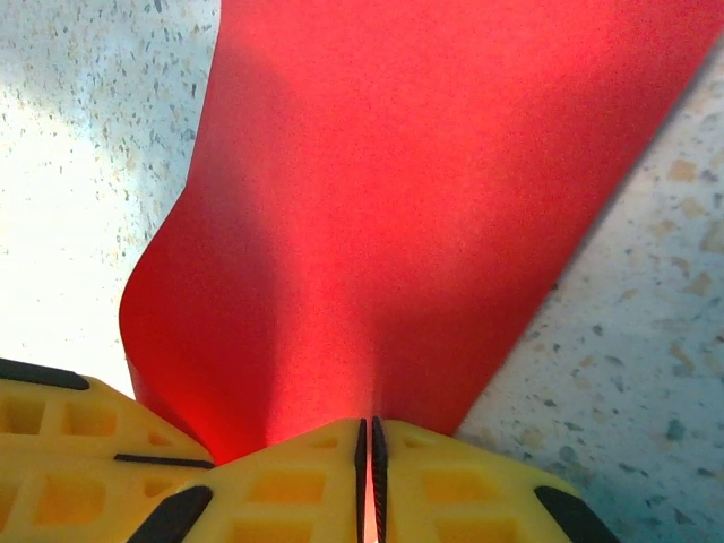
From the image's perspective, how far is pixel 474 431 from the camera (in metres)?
0.081

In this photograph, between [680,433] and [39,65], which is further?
[39,65]

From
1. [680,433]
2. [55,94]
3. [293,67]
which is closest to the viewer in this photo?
[680,433]

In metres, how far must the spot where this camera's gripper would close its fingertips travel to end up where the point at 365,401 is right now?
0.008

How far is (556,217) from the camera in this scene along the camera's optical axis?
2.63 inches

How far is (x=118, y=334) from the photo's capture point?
0.171 metres

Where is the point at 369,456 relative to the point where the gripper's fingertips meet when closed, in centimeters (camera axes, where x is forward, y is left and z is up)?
(0.1, 0.0, -0.4)

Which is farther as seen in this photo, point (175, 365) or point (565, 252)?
point (175, 365)

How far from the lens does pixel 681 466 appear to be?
0.061 m

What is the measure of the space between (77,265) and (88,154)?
0.050m

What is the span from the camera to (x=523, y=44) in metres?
0.065

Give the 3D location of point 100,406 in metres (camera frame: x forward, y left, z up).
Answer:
(0.098, 0.059, -0.029)

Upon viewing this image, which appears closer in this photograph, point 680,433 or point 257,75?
point 680,433

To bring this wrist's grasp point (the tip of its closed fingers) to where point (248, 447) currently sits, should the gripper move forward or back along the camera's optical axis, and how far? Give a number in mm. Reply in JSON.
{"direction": "forward", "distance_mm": 32}

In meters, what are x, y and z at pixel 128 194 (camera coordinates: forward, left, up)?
(0.150, 0.080, 0.028)

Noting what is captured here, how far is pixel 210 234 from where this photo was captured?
0.121 m

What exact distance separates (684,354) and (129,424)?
105 millimetres

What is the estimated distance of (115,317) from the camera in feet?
0.559

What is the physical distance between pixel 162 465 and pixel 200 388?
0.045 meters

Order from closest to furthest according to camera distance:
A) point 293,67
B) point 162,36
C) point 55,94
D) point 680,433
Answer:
point 680,433 → point 293,67 → point 162,36 → point 55,94

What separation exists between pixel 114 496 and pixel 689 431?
95 millimetres

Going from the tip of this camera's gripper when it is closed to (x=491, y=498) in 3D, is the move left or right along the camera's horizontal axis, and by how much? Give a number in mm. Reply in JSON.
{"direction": "right", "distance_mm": 17}

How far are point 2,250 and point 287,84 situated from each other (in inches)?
9.98

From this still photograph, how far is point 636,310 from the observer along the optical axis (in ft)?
0.204

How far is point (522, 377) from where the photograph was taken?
0.242 ft

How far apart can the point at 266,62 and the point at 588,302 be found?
81 mm

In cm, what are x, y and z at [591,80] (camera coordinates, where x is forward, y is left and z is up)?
(6.1, -3.2, 2.7)
